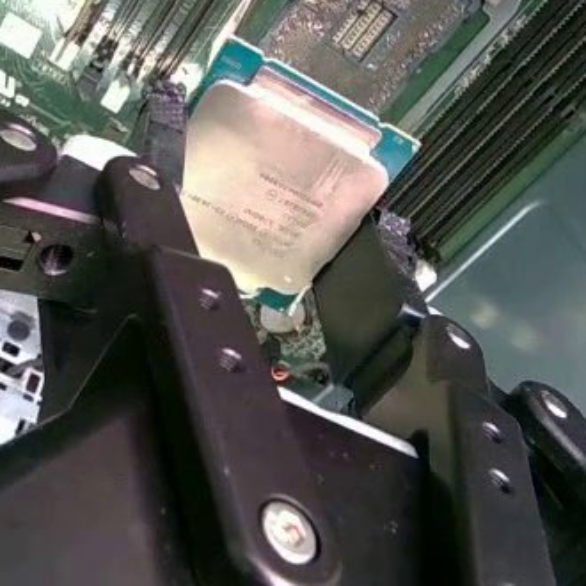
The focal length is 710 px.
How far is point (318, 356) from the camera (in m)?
0.32
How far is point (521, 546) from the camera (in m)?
0.08
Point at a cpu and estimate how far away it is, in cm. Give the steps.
Pixel: (285, 182)
Endpoints: (185, 130), (355, 230)
Size in the image = sqrt((355 - 185)^2 + (230 - 130)^2) = 197 px
True size: about 4.2 cm
Depth = focal length * true size / size in the image = 710 * 4.2 / 197 = 15.1 cm
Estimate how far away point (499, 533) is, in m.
0.07
